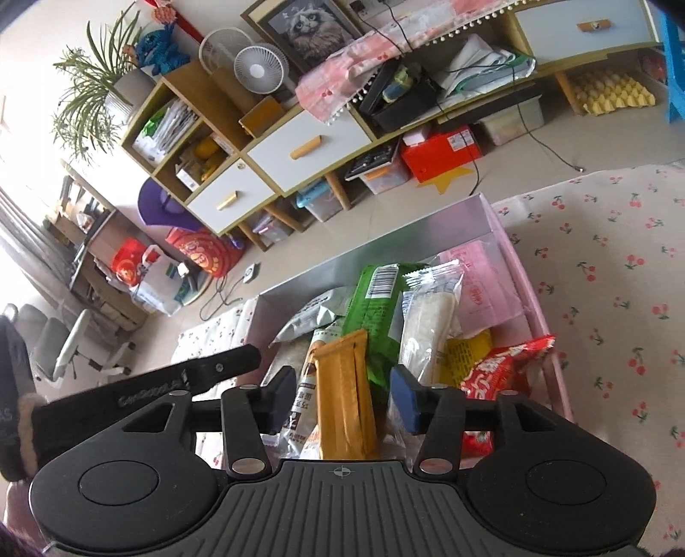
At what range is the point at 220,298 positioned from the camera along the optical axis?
1.398 meters

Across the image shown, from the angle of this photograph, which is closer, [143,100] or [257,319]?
[257,319]

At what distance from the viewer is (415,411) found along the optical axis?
90 mm

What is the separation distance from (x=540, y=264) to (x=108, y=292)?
2.634 metres

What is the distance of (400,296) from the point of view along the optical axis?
232mm

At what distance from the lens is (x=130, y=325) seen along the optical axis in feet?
7.197

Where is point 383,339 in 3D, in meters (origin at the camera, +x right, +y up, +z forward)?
(0.028, -0.029, 0.217)

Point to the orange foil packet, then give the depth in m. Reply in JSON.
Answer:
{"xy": [346, 394], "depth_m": 0.190}

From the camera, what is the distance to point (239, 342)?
0.409 metres

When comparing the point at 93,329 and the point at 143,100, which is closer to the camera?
the point at 143,100

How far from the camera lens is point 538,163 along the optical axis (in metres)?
0.698

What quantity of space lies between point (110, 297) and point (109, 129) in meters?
1.458

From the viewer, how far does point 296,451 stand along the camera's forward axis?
21.9cm

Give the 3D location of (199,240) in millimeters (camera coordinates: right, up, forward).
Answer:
(-684, 265, 1398)

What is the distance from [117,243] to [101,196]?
331 mm

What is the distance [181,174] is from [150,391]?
120.8 cm

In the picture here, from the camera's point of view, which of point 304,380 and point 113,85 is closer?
point 304,380

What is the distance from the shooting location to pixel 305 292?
338mm
